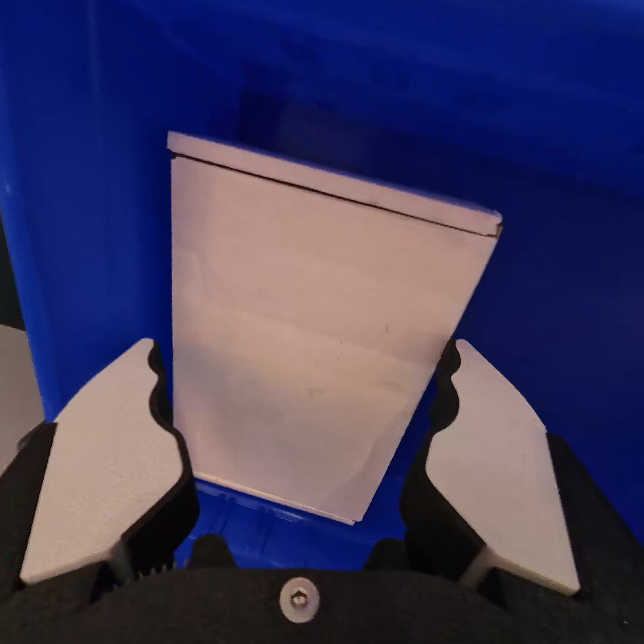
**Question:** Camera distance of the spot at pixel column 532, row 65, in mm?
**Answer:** Roughly 72mm

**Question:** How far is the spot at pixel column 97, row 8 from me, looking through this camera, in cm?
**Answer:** Roughly 8.2cm

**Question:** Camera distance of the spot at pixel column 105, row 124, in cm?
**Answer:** Roughly 9.3cm

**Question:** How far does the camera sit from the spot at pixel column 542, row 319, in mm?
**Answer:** Roughly 170mm

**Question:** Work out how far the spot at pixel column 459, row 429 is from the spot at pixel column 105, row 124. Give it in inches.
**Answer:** Roughly 4.7in

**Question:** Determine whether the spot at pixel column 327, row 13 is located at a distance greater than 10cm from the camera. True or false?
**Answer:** False

